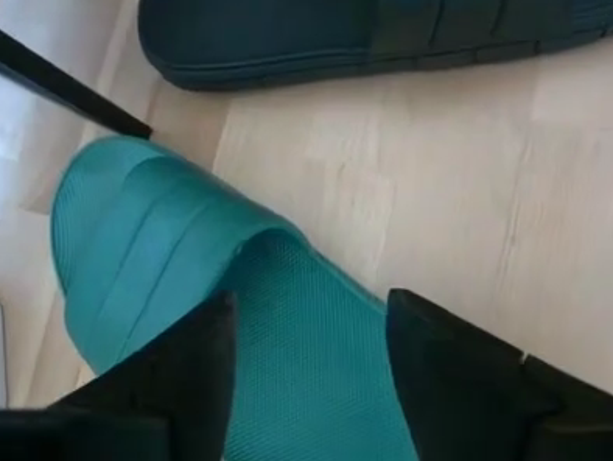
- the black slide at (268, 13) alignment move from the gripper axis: Left by 0.4 cm and up by 6.9 cm.
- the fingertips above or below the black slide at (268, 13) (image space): Below.
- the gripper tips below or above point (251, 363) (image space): Above.
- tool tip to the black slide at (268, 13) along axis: 15.2 cm.
